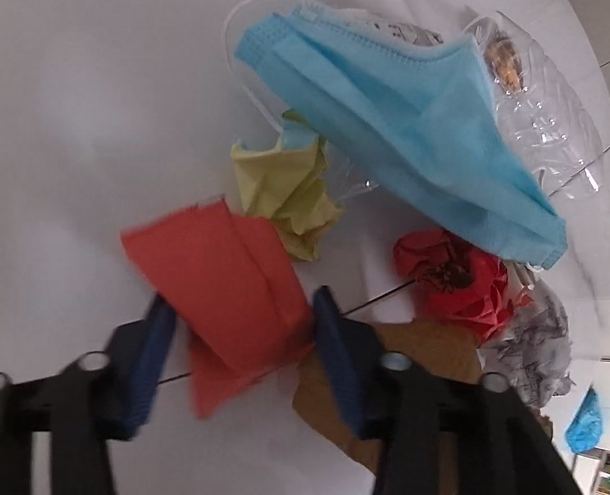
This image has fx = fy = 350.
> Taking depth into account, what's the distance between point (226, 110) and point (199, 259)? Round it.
7cm
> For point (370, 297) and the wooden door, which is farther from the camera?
Wooden door not visible
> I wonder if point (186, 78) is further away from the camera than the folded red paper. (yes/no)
Yes
